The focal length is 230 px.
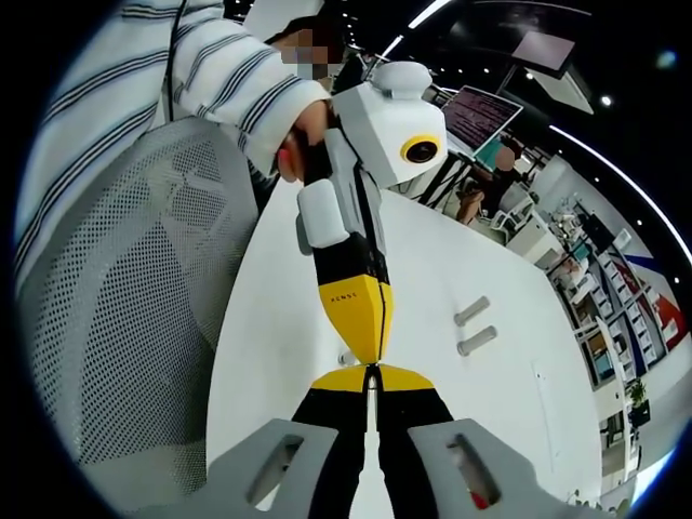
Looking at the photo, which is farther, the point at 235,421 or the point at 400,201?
the point at 400,201

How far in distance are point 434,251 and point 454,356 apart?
22.9cm

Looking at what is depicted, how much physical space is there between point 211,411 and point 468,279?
0.49 m

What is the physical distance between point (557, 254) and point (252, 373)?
420.6 centimetres

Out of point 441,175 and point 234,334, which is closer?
point 234,334

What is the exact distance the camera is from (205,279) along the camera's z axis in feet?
0.69

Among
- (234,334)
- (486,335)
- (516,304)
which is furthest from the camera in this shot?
(516,304)

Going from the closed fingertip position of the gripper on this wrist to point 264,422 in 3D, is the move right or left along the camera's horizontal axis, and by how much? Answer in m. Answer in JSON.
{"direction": "left", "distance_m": 0.088}

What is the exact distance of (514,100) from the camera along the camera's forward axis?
112.6 centimetres

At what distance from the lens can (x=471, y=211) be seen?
6.200 feet

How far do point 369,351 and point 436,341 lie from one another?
23.0cm

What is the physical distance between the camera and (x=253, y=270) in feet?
0.83

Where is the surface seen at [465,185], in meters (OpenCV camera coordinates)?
(1.061, -0.796, 2.039)

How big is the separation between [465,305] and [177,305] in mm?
430

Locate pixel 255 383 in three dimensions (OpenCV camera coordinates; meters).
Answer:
(-0.096, 0.109, 0.175)

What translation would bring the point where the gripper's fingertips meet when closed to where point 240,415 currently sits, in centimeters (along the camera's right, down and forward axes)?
(-10.8, 7.0, 2.2)

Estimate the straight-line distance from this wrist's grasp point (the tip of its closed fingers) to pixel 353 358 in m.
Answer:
0.12

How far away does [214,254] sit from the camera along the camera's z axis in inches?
8.88

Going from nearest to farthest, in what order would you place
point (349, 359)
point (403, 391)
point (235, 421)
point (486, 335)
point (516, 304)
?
point (403, 391) < point (235, 421) < point (349, 359) < point (486, 335) < point (516, 304)

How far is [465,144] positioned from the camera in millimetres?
564

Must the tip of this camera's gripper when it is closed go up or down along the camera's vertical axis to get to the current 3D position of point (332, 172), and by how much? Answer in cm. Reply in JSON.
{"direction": "up", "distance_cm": 10.9}

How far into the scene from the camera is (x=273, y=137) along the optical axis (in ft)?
0.44

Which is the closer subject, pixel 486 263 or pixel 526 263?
pixel 486 263

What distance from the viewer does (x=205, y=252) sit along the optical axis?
0.687ft

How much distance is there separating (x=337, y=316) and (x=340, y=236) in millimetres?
39

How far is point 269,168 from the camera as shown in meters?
0.15

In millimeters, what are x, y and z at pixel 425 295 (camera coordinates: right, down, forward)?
(105, 50, 357)
